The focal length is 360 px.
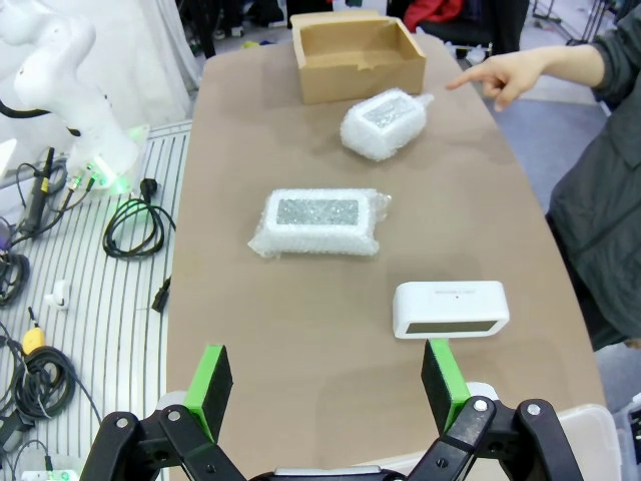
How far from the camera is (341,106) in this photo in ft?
2.20

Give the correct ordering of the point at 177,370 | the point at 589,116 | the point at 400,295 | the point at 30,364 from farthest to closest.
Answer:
the point at 589,116
the point at 30,364
the point at 177,370
the point at 400,295

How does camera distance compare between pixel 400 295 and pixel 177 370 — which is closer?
pixel 400 295

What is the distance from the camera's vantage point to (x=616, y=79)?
421mm

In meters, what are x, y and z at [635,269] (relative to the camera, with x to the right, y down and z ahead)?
(0.510, 0.034, 0.433)

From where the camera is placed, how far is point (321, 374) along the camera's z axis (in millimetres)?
431

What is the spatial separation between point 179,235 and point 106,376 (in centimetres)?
31.2

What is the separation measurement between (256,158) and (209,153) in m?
0.09

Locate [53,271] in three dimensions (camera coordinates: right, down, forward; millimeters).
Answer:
(-619, 54, 685)

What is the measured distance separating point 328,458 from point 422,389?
0.14m

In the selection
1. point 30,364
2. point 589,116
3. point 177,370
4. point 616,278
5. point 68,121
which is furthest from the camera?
point 589,116

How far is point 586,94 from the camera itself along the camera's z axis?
2160mm

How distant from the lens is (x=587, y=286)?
550 millimetres

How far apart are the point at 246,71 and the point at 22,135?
199.2 cm

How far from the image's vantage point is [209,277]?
0.51 meters

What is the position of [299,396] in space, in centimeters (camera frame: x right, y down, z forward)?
(-2.6, 18.0, 41.9)

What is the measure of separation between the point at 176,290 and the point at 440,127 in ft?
1.75

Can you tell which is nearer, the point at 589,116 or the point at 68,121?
the point at 68,121

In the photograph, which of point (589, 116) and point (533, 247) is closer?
point (533, 247)

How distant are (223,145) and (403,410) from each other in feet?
1.73

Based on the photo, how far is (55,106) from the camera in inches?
21.85

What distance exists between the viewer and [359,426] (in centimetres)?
39.6

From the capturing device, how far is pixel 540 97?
212.7 cm
